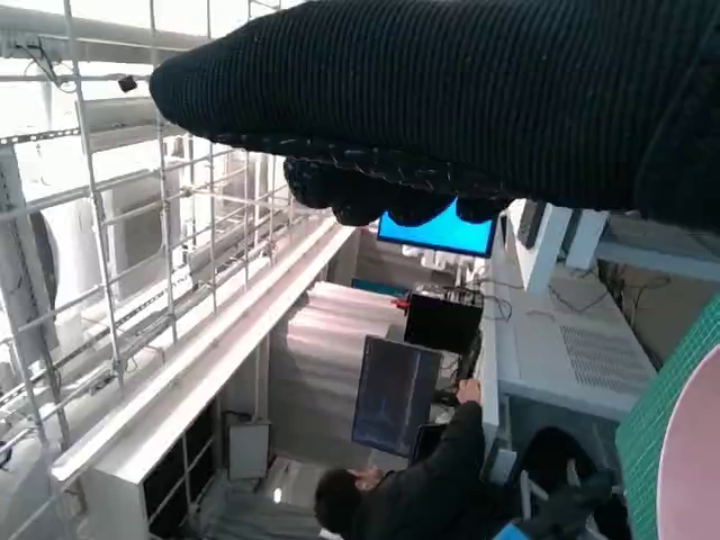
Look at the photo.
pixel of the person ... x=416, y=478
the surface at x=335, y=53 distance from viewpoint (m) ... 0.067
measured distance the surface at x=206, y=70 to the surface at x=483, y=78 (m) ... 0.046
